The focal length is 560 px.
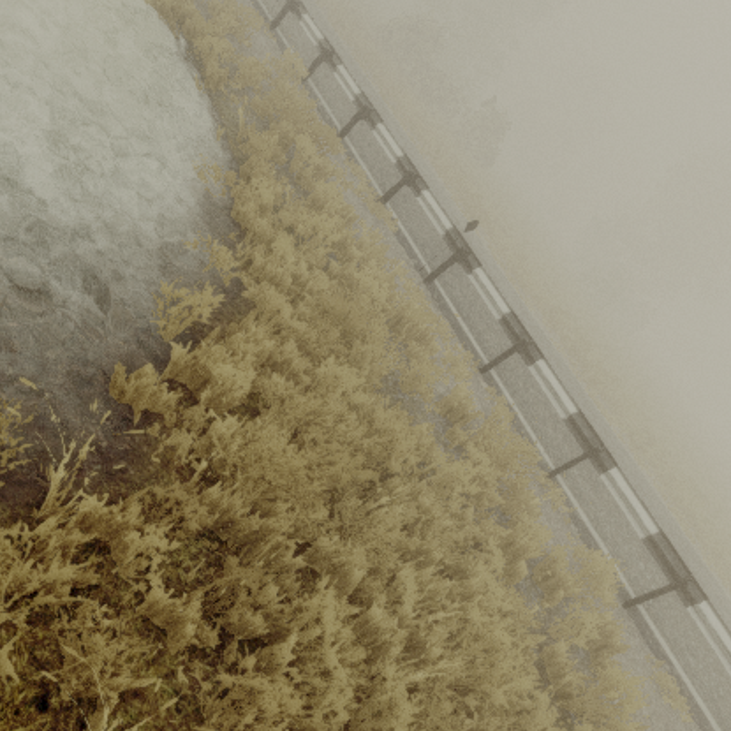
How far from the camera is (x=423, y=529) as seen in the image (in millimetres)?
5320

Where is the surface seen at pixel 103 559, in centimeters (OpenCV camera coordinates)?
(-143, 106, 289)

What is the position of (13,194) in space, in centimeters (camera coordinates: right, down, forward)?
(-276, -133, 421)

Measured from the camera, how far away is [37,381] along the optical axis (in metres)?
3.30

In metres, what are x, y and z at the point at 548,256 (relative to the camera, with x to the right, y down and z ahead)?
(9.89, -5.92, 32.50)

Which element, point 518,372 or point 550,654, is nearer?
point 550,654

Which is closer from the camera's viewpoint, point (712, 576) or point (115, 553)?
point (115, 553)

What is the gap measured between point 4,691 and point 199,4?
11782 mm

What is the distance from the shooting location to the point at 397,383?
6.98 metres

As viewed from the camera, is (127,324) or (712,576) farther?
(712,576)

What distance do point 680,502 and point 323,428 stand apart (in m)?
15.7

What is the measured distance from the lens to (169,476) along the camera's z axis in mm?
3594

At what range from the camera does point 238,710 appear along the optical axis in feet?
9.12

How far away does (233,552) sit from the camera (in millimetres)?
3620

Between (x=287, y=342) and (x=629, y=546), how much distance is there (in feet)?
23.8

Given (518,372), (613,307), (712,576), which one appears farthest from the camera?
(613,307)

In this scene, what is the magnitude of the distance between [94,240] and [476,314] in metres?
8.02

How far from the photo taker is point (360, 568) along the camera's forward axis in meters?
4.08

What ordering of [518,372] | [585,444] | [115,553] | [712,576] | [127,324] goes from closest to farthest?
[115,553]
[127,324]
[585,444]
[518,372]
[712,576]

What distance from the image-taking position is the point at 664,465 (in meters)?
18.4

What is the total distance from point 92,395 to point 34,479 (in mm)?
784

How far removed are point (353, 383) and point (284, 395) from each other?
35.6 inches
